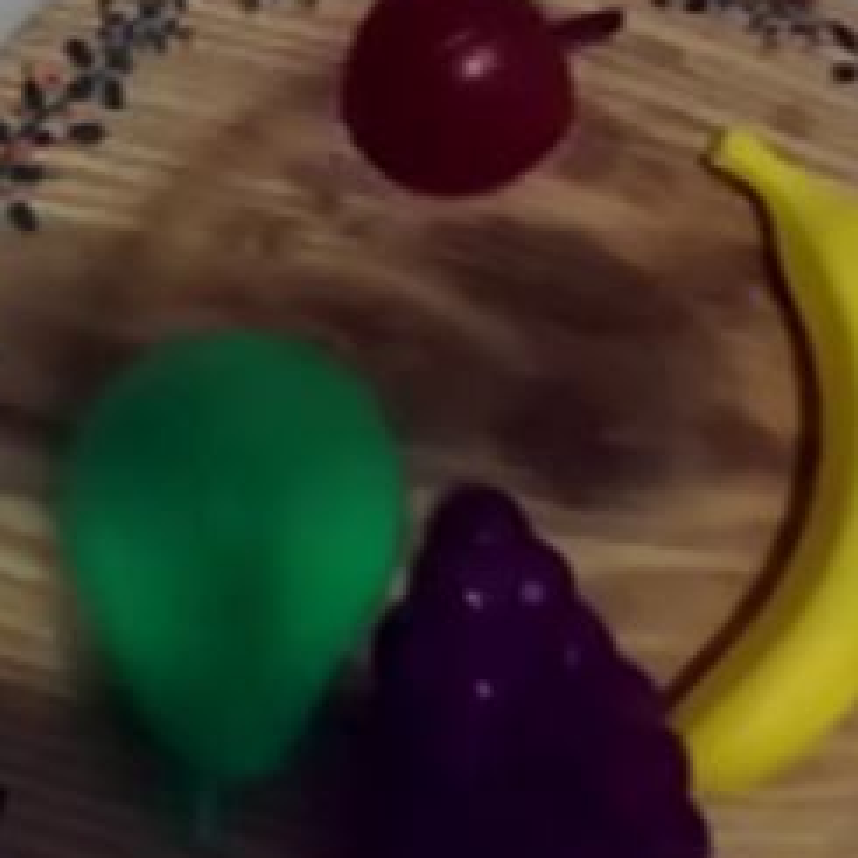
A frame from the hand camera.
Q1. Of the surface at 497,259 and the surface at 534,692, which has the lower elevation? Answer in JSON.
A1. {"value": "surface at 497,259"}

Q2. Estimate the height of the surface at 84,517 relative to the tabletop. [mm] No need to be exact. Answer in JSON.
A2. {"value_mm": 39}

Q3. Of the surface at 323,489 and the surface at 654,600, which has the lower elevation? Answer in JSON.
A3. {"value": "surface at 654,600"}

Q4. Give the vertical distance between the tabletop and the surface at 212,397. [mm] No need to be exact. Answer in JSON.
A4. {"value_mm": 47}

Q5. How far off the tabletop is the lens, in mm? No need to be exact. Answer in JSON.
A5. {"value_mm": 276}

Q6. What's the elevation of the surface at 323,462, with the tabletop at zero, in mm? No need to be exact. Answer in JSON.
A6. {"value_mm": 50}

